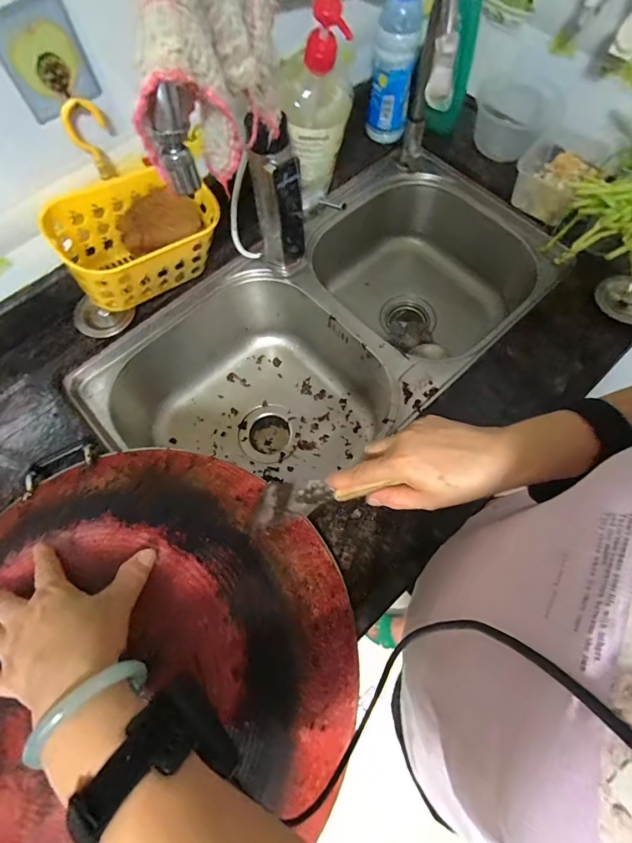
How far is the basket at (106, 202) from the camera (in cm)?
50.5
